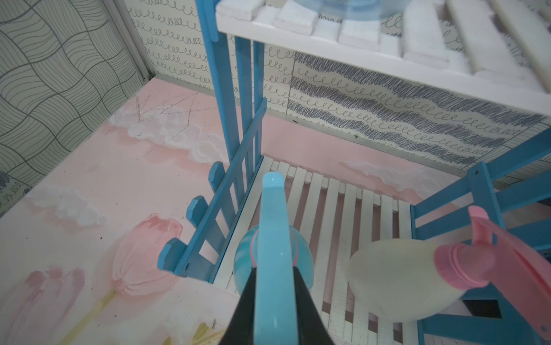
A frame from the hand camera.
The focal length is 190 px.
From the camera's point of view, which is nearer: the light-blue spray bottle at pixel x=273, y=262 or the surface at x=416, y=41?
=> light-blue spray bottle at pixel x=273, y=262
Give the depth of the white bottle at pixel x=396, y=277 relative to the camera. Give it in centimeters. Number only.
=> 19.0
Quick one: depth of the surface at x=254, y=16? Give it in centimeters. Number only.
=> 9.8
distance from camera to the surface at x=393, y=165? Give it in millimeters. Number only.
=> 403
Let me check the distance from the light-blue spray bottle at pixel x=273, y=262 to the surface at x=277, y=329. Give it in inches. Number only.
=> 0.7
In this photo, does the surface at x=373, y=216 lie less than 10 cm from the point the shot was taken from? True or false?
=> false
